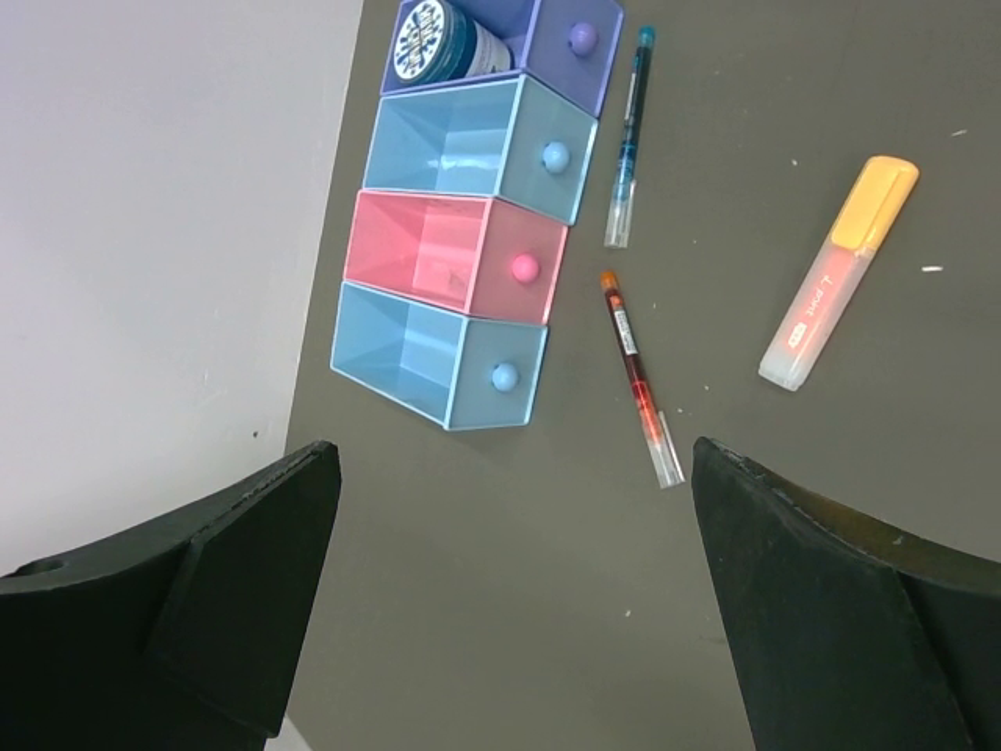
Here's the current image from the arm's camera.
Q: Determine the distance from the teal pen at (626, 149) to the pink-orange bar at (839, 269).
[A] 159 mm [B] 254 mm
A: [A] 159 mm
Q: Test: the pink-orange bar width greater than 10 mm?
[A] Yes [B] No
A: [A] Yes
Q: How long is the pink-orange bar, as best you can tell?
[A] 119 mm [B] 202 mm [C] 343 mm
A: [A] 119 mm
Q: Tell me: the pink-orange bar or the red pen at (634, 376), which is nearer the camera?
[A] the red pen [B] the pink-orange bar
A: [B] the pink-orange bar
Q: Work out how far the teal pen at (626, 149) is from the camera's viewpoint.
[A] 835 mm [B] 1785 mm [C] 391 mm [D] 183 mm
A: [C] 391 mm
